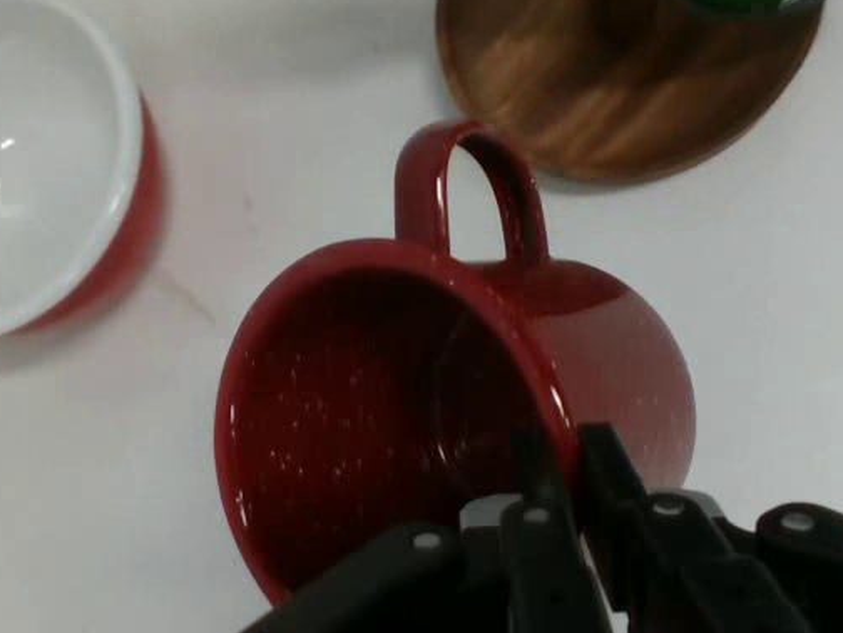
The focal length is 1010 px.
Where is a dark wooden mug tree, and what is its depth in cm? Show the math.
Location: (613, 84)
Opposite edges: (445, 72), (795, 72)
Span in pixels = 795 - 445 = 350 px
Physical span: about 11.9 cm
Distance from the camera = focal length * physical span / span in pixels = 1010 * 11.9 / 350 = 34.3 cm
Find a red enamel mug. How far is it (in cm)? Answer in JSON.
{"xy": [387, 365], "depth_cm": 25.7}
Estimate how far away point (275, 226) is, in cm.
40.1
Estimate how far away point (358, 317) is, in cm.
24.0
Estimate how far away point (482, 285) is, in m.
0.188
